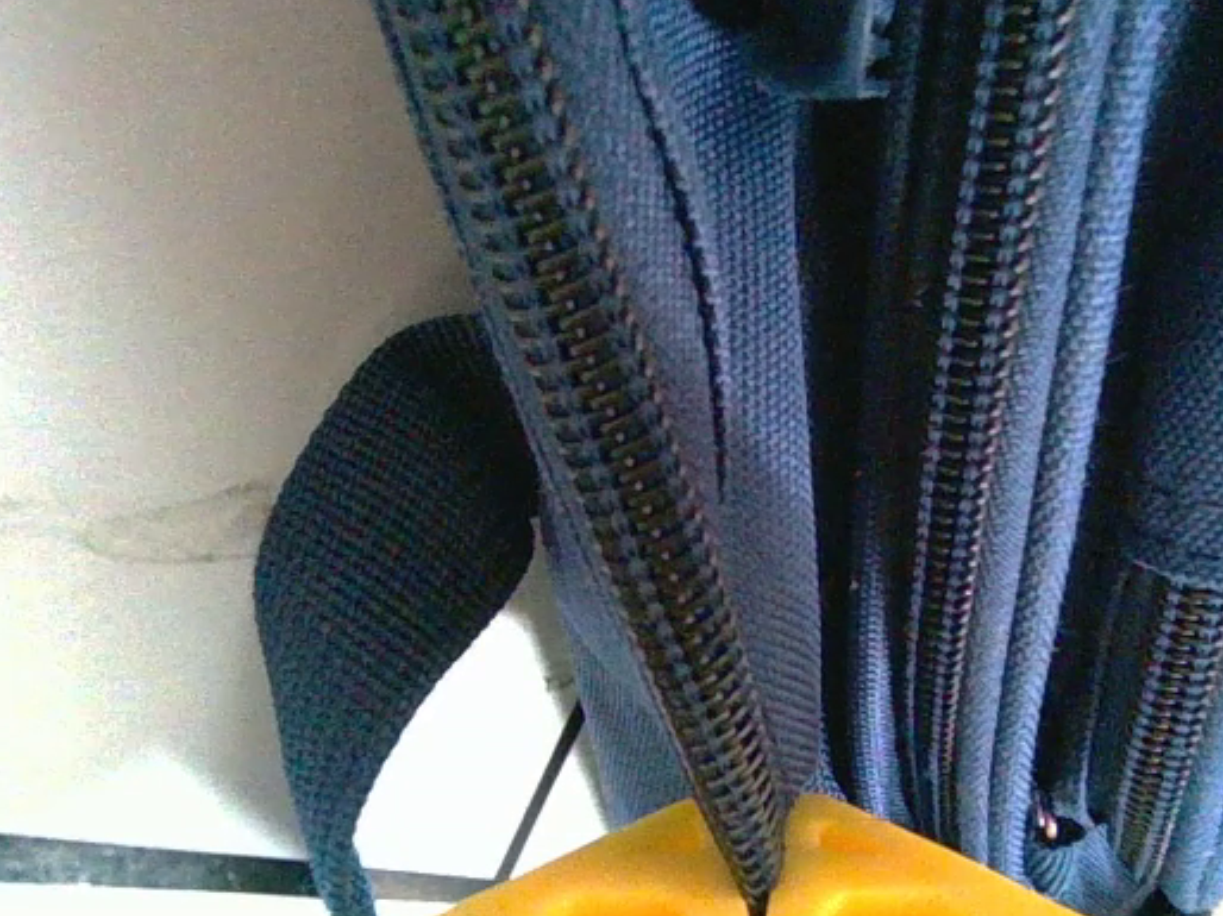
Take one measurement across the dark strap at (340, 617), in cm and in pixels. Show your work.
Actual size ≈ 1.8 cm
Endpoints: (256, 585), (453, 661)
Apparent size = √((453 − 256)² + (661 − 585)²) = 211 px
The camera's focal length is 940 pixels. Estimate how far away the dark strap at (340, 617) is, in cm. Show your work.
Depth = focal length × actual size / apparent size = 940 × 1.8 / 211 = 8.0 cm
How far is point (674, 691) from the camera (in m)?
0.066
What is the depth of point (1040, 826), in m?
0.120
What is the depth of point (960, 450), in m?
0.083
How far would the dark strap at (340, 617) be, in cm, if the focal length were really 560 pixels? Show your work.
Depth = focal length × actual size / apparent size = 560 × 1.8 / 211 = 4.8 cm
